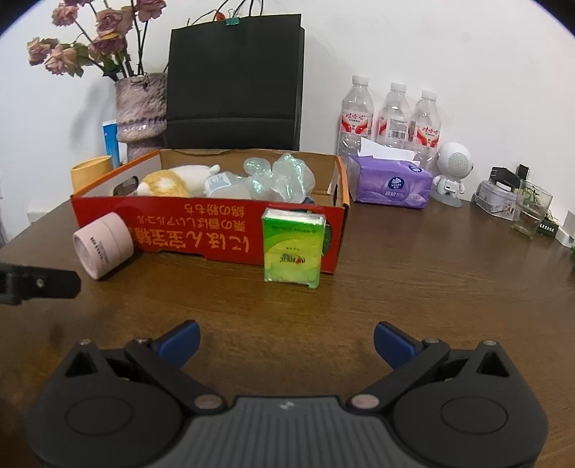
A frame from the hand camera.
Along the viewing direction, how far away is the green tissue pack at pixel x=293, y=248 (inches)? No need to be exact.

9 in

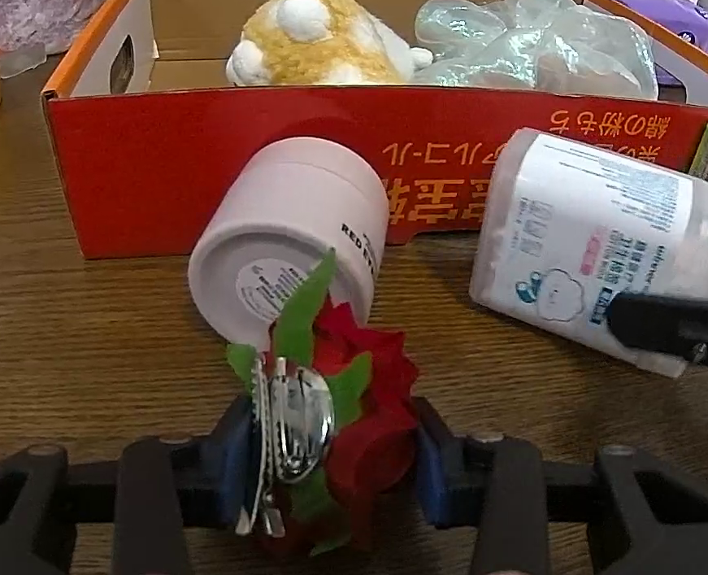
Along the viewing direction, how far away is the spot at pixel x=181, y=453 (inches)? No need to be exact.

4 in

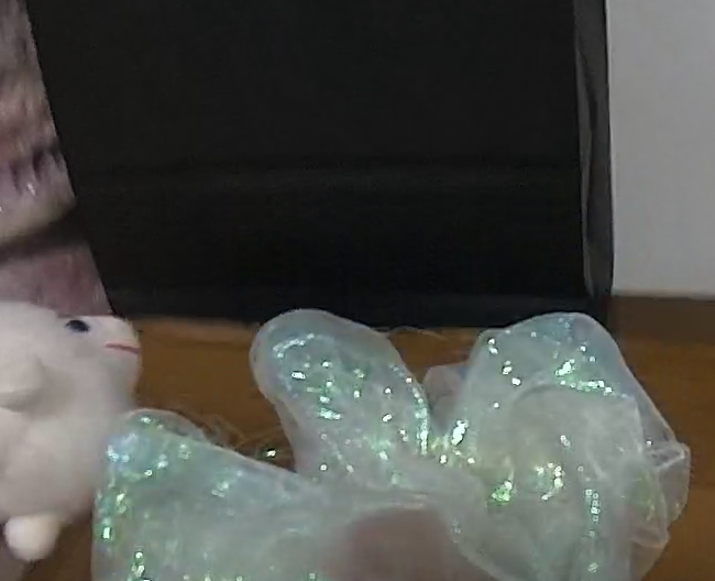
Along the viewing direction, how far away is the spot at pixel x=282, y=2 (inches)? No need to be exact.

12 in

